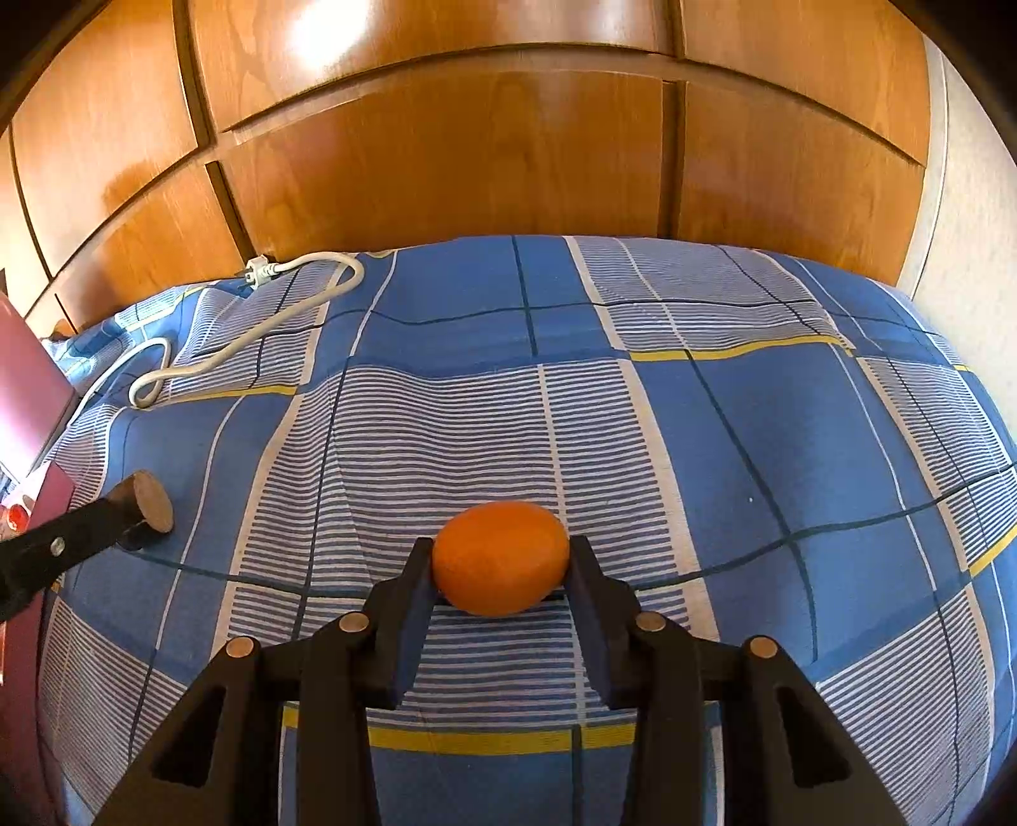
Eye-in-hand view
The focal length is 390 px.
Pick the nearer of the small orange at pixel (499,557) and the cloth at pixel (764,445). Tell me briefly.
That would be the small orange.

how wide the small orange at pixel (499,557) is? Tell me briefly.
Best guess: 3.8 cm.

